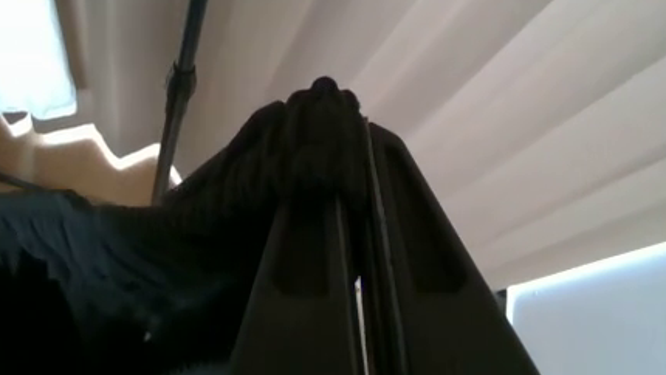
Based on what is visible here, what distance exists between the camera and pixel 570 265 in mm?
1316

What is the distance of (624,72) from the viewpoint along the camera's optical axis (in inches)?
28.37

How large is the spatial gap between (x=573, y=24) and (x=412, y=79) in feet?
0.876

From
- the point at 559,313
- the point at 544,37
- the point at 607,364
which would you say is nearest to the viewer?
the point at 544,37

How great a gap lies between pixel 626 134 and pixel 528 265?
63.1 centimetres

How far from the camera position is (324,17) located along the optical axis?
31.37 inches

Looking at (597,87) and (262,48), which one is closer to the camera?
(597,87)

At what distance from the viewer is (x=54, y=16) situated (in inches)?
29.23

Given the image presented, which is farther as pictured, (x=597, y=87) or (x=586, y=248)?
(x=586, y=248)

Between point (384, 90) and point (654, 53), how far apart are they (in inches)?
15.95

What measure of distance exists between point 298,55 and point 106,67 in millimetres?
376

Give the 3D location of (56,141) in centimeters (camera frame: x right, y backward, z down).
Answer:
(-71.7, -128.3, -11.8)

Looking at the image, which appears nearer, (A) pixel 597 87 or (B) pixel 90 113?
(A) pixel 597 87

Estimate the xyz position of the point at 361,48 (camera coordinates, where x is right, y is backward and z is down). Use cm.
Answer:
(4.7, -79.8, -22.0)

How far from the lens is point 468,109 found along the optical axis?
0.869 meters

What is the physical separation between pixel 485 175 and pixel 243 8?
0.595 m

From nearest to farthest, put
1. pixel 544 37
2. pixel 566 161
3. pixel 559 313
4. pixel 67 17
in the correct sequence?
pixel 544 37
pixel 67 17
pixel 566 161
pixel 559 313

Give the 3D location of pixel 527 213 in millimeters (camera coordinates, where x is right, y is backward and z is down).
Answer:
(434, -1147, 57)

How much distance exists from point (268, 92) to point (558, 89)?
1.824 ft

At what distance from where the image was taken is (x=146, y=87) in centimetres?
105.2

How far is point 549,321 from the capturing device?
1.348 m

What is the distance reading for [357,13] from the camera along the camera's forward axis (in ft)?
2.457

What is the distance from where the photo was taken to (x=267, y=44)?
2.926ft
